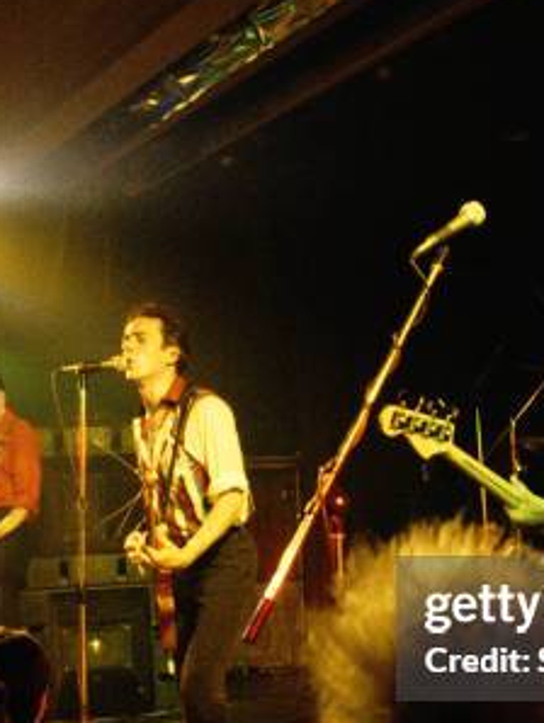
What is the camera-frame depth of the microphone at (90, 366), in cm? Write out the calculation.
Opposite edges: (57, 367), (123, 364)
Real size across the view ~ 29.6 cm
Apparent size = sqrt((123 - 57)**2 + (367 - 364)**2) = 66 px
Focal length ~ 990 px
Distance = focal length * real size / apparent size = 990 * 29.6 / 66 = 444.0 cm
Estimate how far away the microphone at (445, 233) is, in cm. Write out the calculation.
Opposite edges: (409, 256), (487, 211)
Real size across the view ~ 32.8 cm
Apparent size = sqrt((487 - 409)**2 + (256 - 211)**2) = 90 px
Distance = focal length * real size / apparent size = 990 * 32.8 / 90 = 360.8 cm
